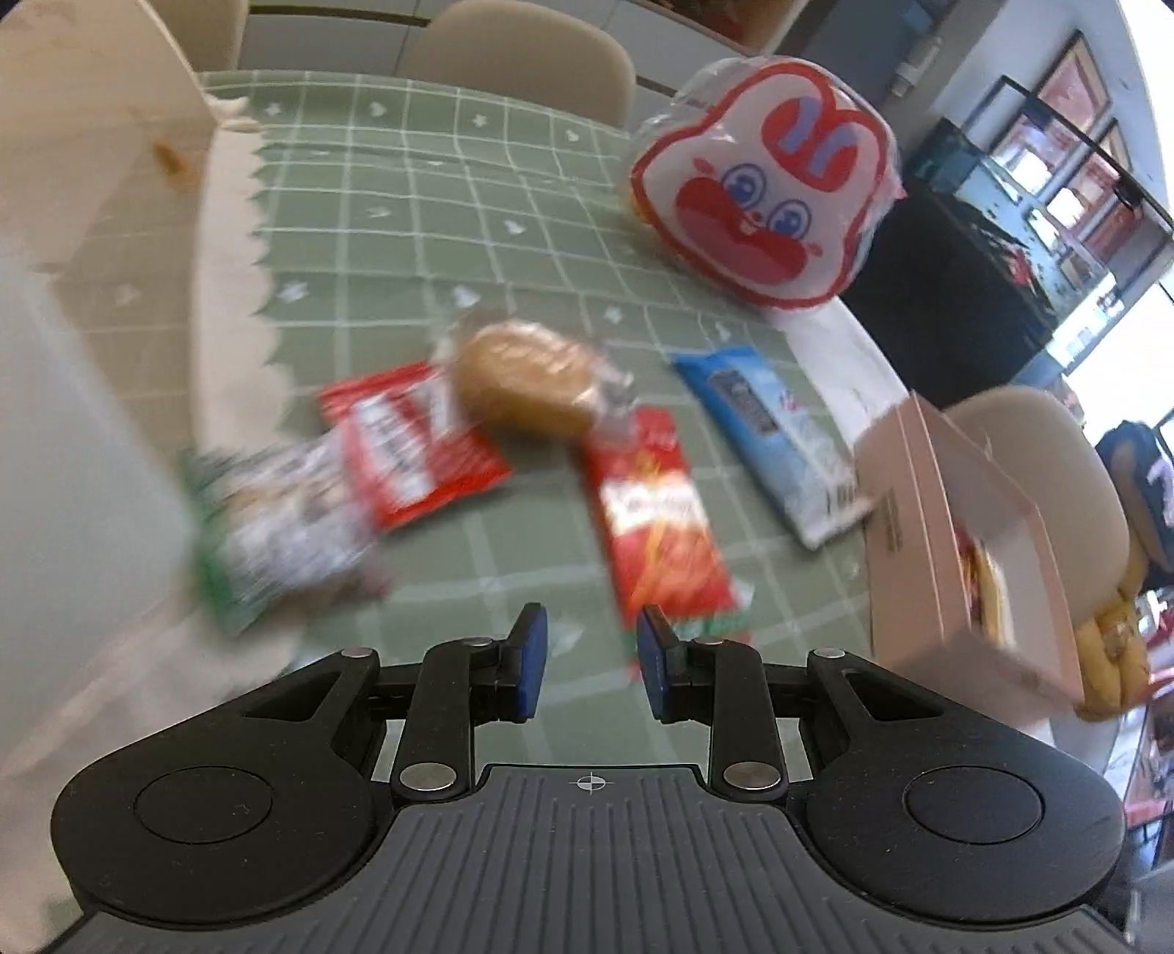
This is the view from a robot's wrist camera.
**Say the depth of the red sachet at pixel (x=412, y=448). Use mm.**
223mm

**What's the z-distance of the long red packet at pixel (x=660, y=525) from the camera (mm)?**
251mm

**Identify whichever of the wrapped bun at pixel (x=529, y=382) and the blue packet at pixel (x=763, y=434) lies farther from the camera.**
the blue packet

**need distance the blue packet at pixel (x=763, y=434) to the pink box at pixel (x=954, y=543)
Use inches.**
5.1in

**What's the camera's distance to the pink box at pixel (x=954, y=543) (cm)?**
25.2cm

